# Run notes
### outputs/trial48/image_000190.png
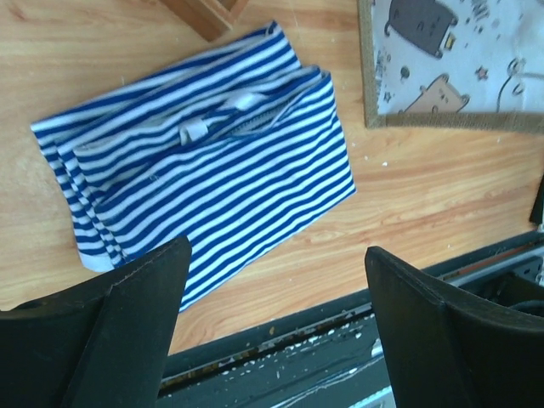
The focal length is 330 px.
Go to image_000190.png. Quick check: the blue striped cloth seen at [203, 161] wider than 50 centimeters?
Nope.
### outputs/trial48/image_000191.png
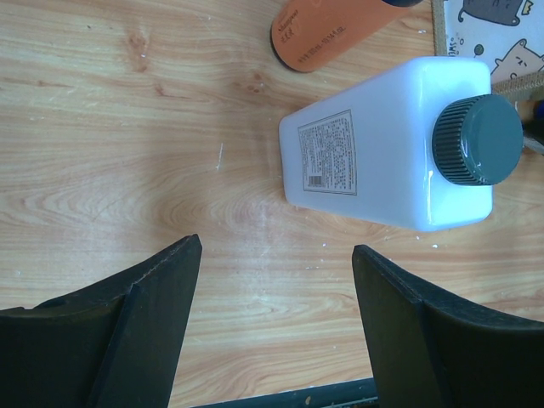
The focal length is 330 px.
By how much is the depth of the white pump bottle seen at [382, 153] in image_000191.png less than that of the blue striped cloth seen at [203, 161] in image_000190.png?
8.3 centimeters.
